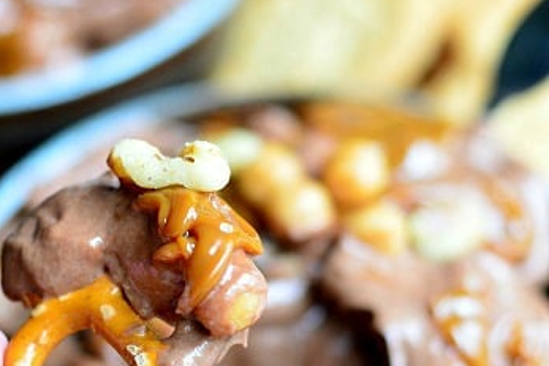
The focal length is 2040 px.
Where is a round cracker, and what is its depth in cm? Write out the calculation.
Position in the image: (334, 27)
Opposite edges: (223, 48), (435, 8)
Size in pixels = √((435 − 223)² + (48 − 8)²) = 216 px
True size ≈ 5.3 cm
Distance = focal length × true size ÷ size in pixels = 2040 × 5.3 ÷ 216 = 50.1 cm
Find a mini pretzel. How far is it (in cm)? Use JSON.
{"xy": [106, 305], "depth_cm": 29.2}
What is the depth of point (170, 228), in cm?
27.7
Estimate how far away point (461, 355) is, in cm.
35.8
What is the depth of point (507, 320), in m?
0.368
